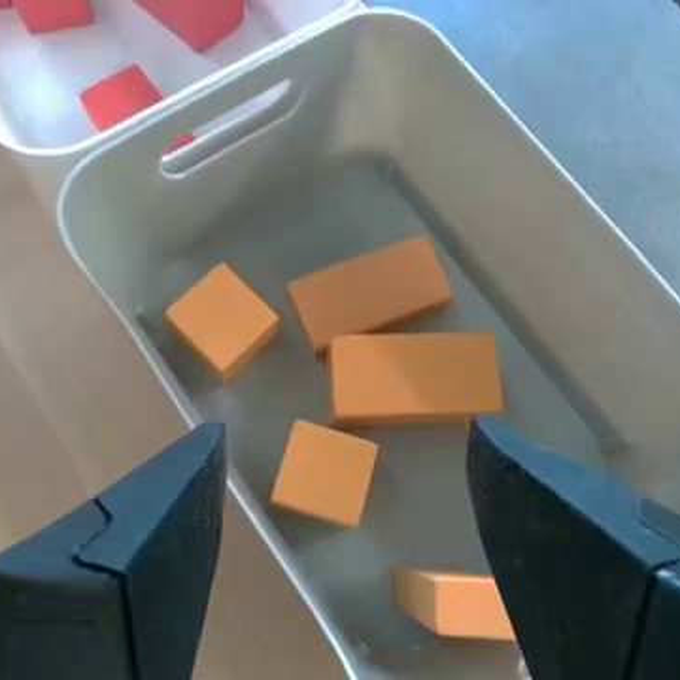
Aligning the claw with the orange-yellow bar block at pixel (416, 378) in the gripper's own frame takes 3.3cm to the right and 3.3cm down.
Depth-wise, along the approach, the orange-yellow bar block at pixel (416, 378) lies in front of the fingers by 10.4cm.
